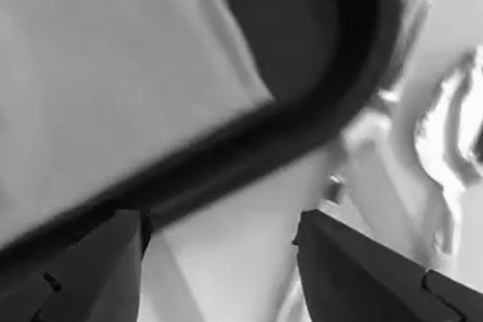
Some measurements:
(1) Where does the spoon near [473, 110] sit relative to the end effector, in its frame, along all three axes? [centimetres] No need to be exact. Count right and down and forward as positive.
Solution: (+11, +0, +10)
